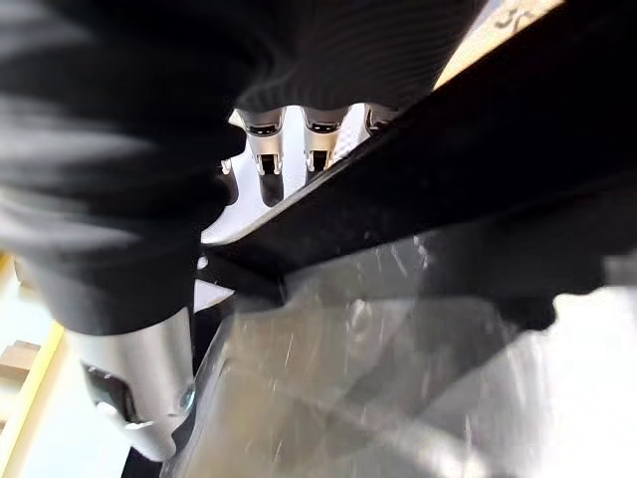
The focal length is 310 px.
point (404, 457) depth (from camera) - 0.101 meters
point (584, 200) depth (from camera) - 0.085 meters
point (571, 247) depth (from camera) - 0.085 meters
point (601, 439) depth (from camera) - 0.069 meters
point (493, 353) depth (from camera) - 0.092 meters
